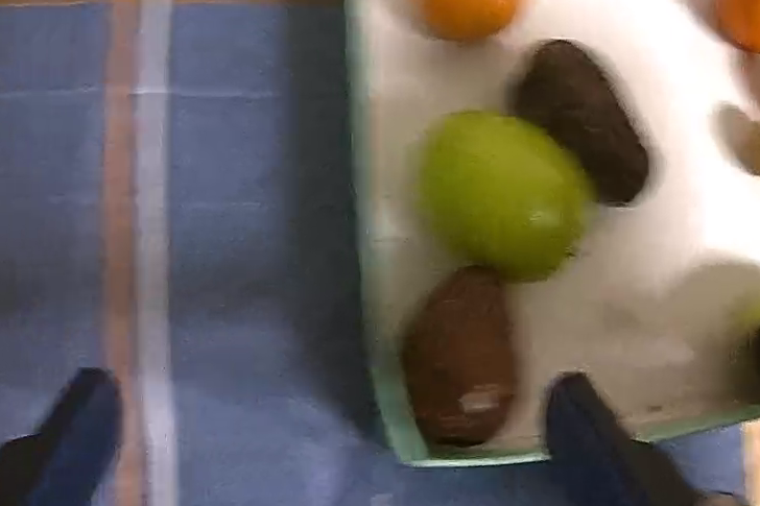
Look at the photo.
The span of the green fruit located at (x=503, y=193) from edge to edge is 4.6 cm.
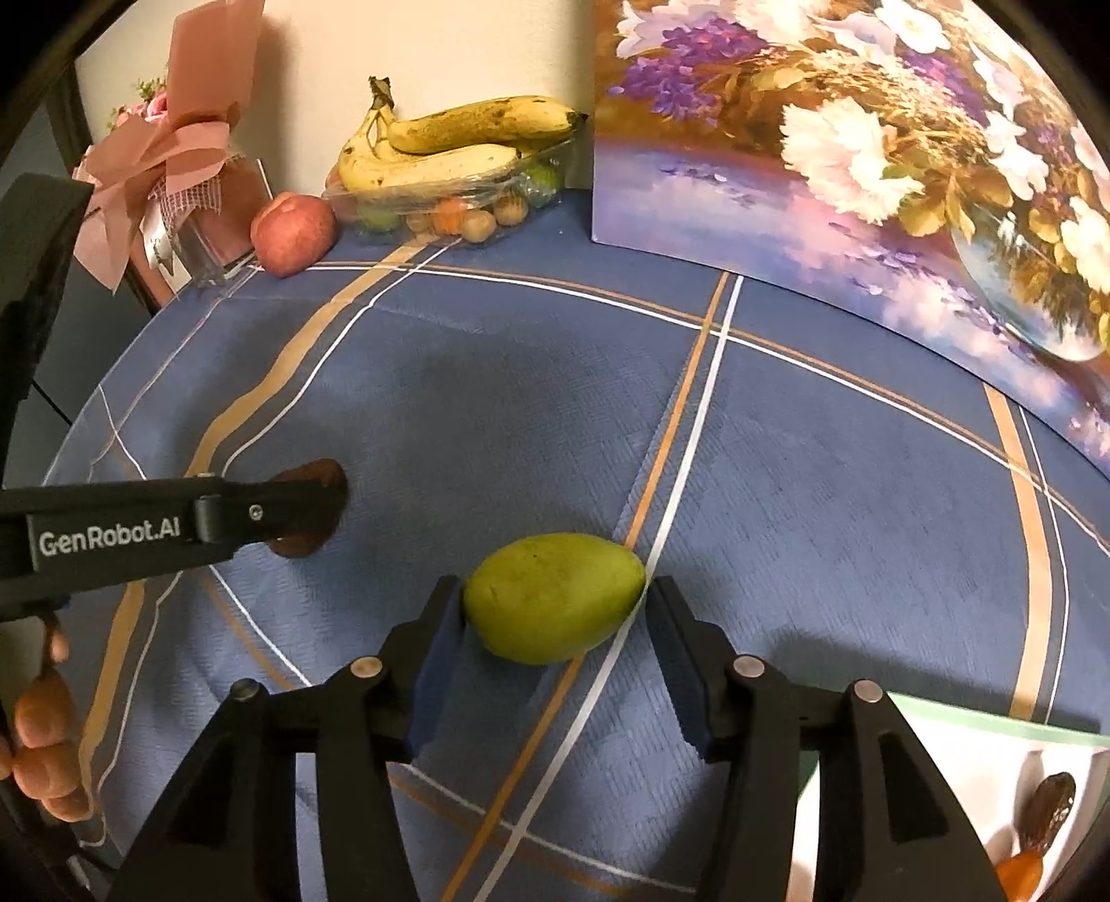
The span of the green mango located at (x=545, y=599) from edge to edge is 4.8 cm.
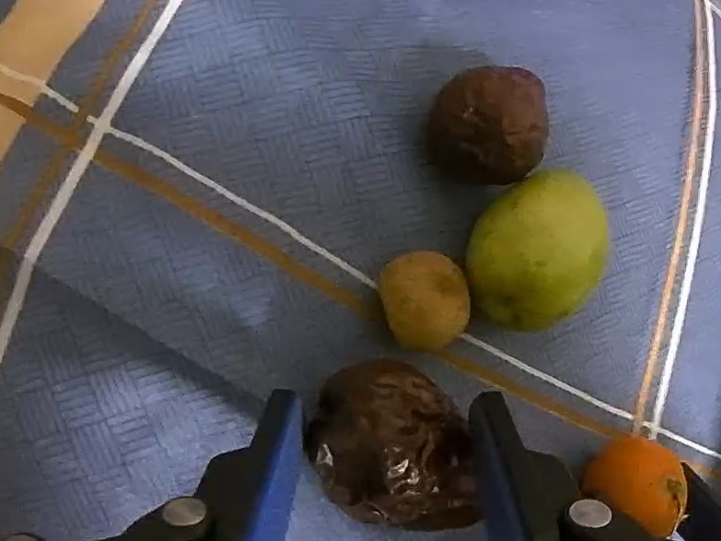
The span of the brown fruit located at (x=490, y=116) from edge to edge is 3.3 cm.
